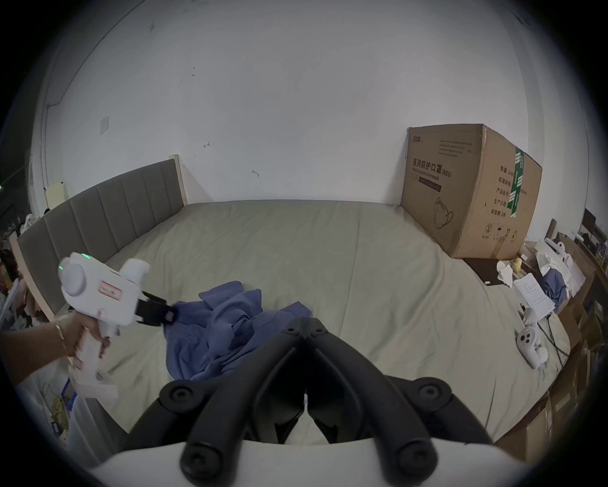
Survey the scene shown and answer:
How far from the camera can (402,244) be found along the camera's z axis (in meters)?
0.612

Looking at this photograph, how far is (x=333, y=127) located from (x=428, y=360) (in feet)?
3.569

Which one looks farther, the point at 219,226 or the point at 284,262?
the point at 219,226

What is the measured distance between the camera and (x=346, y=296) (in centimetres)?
40.6

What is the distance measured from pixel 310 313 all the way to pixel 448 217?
25.25 inches

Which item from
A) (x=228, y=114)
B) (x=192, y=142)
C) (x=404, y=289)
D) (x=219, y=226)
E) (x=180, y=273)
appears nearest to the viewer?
(x=404, y=289)

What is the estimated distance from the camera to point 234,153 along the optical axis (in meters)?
0.986

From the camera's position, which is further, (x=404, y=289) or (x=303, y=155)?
(x=303, y=155)

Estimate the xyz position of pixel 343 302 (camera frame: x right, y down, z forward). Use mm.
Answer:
(91, 134, 389)

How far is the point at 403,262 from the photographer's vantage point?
0.515 meters

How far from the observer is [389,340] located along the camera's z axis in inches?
11.57

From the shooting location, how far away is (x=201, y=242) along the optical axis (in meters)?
0.632

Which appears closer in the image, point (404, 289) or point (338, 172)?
point (404, 289)

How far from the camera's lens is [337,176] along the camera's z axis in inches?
40.29

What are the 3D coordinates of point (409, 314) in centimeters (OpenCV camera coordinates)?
(23.9, 15.9, 34.3)

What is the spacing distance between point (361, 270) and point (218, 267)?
1.371 feet

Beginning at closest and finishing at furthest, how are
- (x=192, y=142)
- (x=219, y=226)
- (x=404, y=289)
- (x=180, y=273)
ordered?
(x=404, y=289) < (x=180, y=273) < (x=219, y=226) < (x=192, y=142)

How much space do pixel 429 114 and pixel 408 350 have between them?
1.229m

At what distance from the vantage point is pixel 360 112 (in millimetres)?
811

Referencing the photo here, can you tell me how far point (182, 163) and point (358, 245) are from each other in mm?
1271

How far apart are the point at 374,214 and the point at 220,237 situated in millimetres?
729

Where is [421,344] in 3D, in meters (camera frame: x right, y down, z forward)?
(0.236, 0.202, 0.274)

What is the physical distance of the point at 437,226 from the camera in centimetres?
63.4
